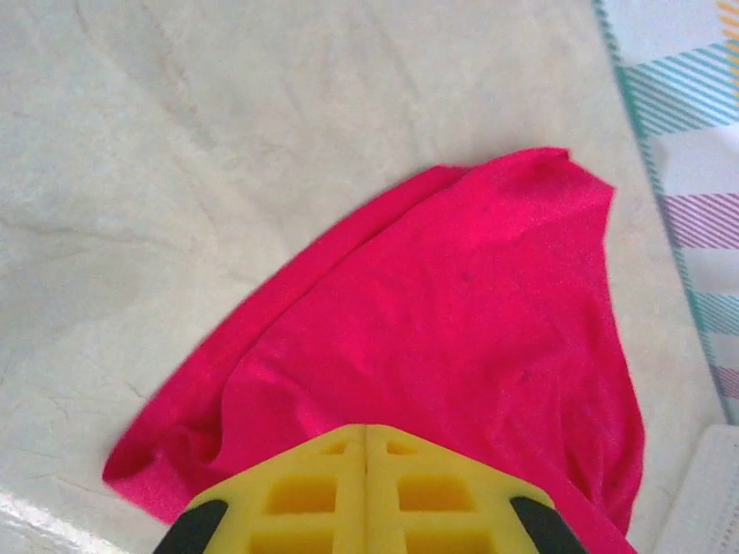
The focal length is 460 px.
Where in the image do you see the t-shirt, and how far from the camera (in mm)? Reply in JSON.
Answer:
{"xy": [462, 313], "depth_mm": 361}

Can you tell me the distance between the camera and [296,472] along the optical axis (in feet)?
0.232

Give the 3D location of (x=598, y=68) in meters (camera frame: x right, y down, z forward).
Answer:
(0.228, -0.203, 0.434)

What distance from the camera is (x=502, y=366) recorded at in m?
0.384

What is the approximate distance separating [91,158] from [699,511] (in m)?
0.905

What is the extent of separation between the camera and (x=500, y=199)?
346 millimetres

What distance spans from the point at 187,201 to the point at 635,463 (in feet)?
1.716

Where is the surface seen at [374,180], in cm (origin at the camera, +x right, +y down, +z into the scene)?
(0.8, -6.6, 30.7)

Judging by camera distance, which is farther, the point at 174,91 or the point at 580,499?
the point at 580,499

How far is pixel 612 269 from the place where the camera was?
1.607 ft

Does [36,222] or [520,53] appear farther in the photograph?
[520,53]

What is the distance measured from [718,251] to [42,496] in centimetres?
70.9

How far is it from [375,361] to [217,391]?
108 mm

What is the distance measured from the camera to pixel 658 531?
0.640m

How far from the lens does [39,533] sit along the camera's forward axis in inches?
8.75

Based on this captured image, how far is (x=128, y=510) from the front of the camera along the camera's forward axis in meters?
0.244

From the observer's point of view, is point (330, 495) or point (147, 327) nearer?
point (330, 495)

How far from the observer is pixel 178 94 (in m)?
0.235
